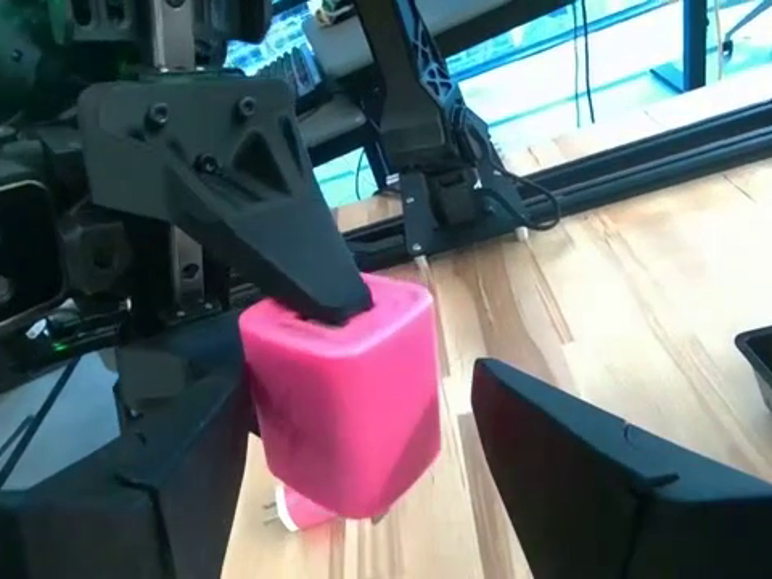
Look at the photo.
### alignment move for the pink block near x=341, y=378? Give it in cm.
Left by 0.7 centimetres, up by 1.0 centimetres

